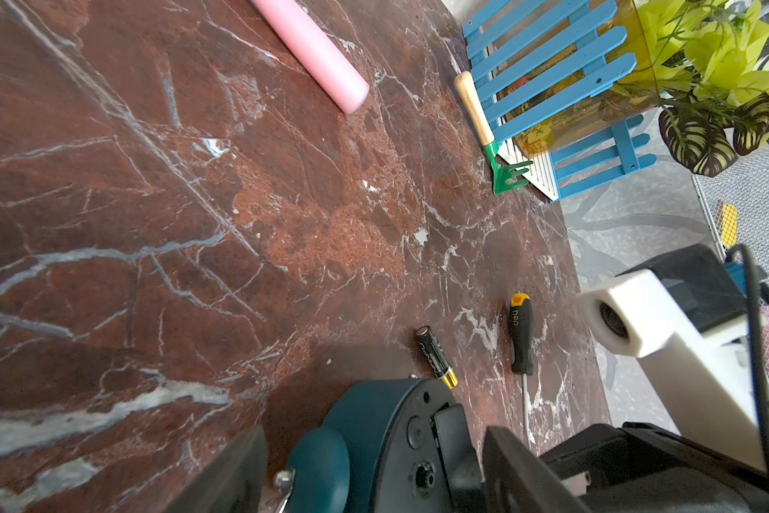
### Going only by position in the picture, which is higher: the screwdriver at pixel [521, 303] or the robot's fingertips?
The screwdriver at pixel [521, 303].

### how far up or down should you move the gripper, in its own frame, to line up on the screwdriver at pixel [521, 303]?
Down by 10.2 cm.

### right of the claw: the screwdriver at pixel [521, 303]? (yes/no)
Yes.

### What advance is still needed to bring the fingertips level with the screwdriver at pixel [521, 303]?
Approx. 23.6 cm.

